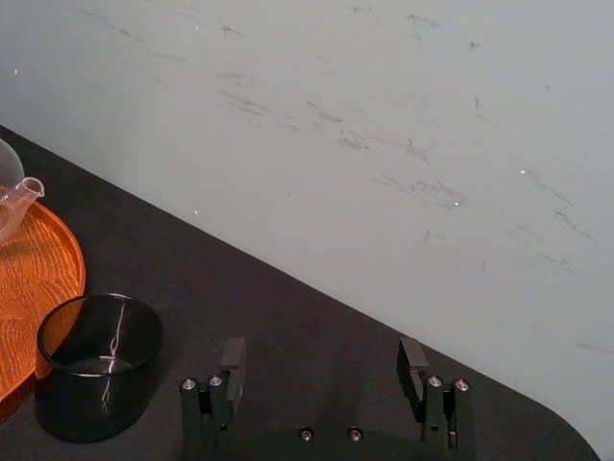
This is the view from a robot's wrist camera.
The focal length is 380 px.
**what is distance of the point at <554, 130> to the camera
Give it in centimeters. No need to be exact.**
32

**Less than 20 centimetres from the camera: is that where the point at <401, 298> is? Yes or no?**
no

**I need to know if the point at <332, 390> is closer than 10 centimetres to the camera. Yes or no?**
no

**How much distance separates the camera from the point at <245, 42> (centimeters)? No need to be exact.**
37

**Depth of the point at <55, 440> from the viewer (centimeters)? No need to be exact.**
21

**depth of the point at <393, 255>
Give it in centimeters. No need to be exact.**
40

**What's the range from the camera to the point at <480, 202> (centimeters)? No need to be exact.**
36

